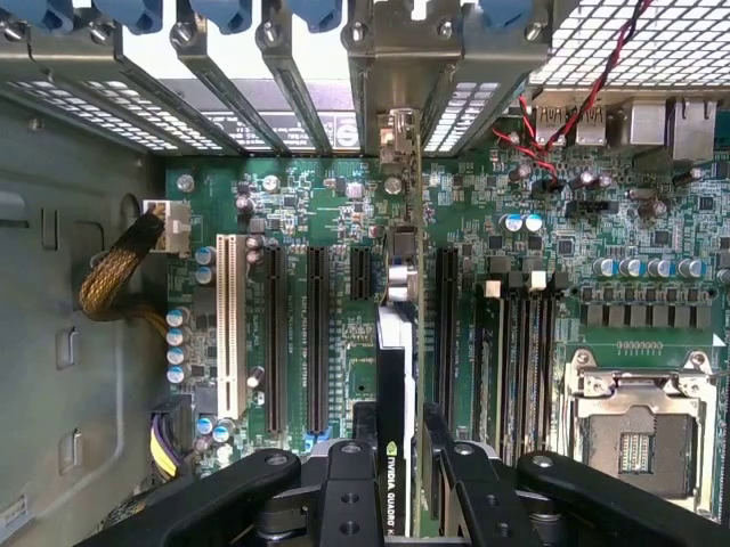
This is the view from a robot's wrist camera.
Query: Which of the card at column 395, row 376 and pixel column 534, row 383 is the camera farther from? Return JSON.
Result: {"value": "pixel column 534, row 383"}
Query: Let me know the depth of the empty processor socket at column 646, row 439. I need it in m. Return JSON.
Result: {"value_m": 0.217}
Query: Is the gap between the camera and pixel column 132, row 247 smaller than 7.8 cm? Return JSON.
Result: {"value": false}
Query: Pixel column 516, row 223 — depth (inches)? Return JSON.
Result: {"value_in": 8.2}
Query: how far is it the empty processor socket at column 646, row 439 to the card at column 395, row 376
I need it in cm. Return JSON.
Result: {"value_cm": 15.5}
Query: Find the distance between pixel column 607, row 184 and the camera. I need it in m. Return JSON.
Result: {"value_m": 0.200}
